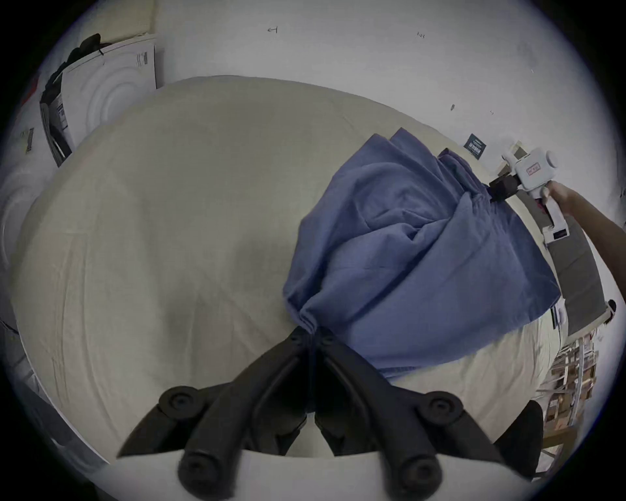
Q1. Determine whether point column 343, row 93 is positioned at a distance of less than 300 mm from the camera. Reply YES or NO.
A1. NO.

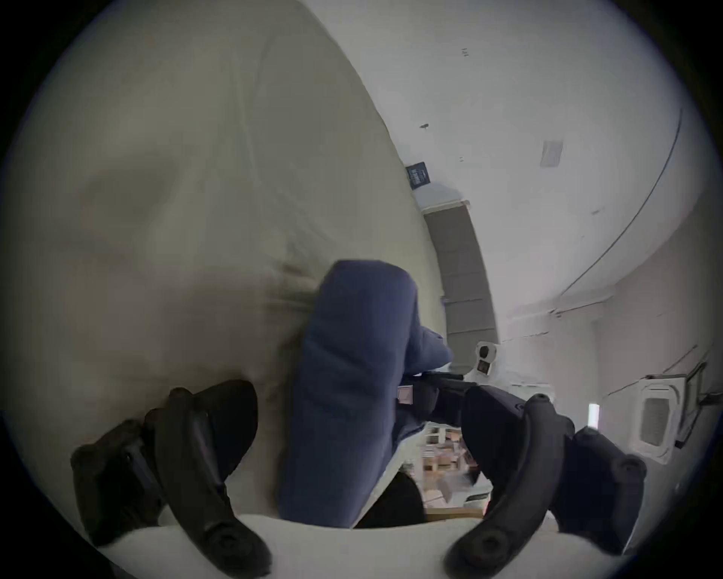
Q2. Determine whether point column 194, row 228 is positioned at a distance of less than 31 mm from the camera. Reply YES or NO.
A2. NO.

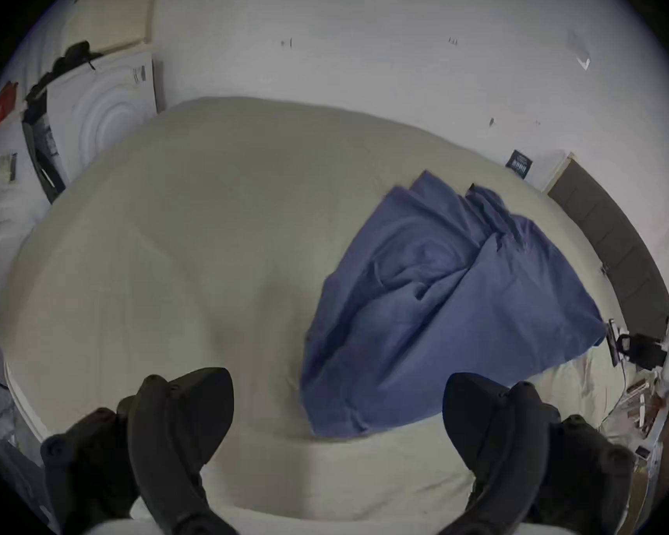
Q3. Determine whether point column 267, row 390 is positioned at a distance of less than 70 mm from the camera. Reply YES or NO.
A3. NO.

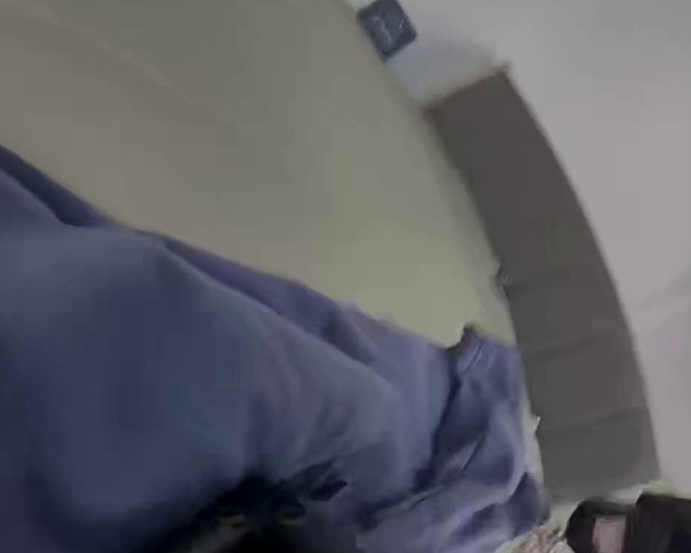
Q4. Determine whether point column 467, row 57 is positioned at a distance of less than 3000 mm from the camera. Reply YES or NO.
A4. YES.

